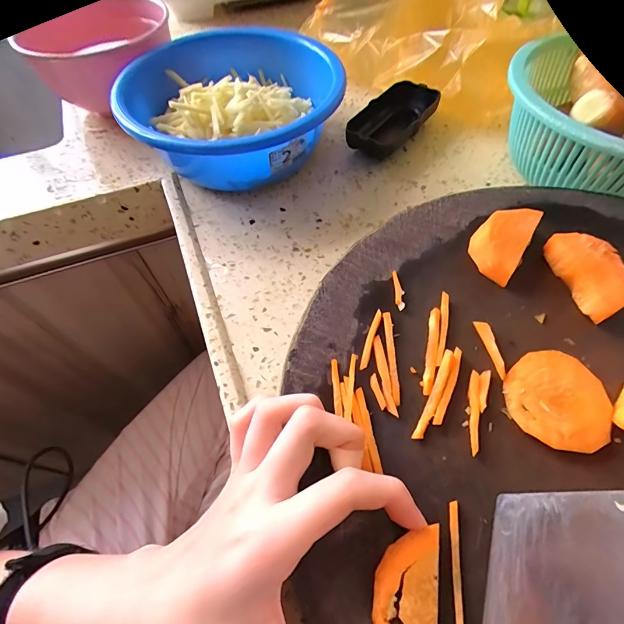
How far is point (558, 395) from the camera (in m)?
0.176
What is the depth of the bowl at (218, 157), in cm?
33.9
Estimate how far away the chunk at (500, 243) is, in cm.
22.7
